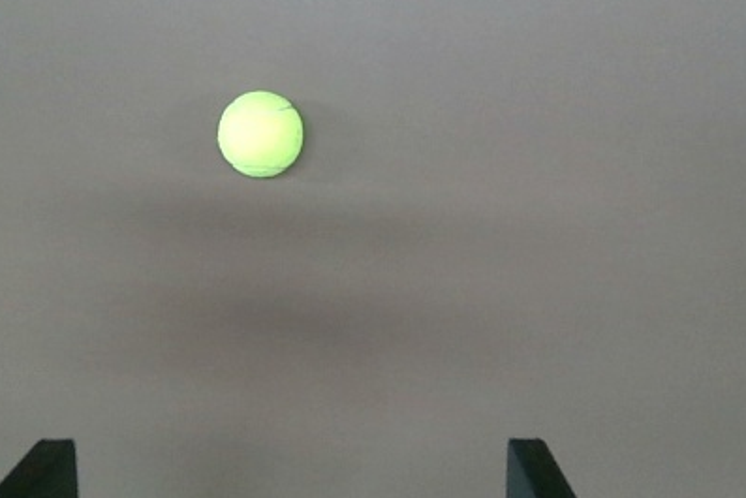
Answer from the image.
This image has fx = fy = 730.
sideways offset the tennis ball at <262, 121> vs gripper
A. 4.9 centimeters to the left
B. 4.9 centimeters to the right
A. 4.9 centimeters to the left
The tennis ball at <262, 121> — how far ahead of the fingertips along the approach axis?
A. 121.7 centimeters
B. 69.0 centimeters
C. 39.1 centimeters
C. 39.1 centimeters
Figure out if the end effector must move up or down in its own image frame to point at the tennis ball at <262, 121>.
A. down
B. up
B. up
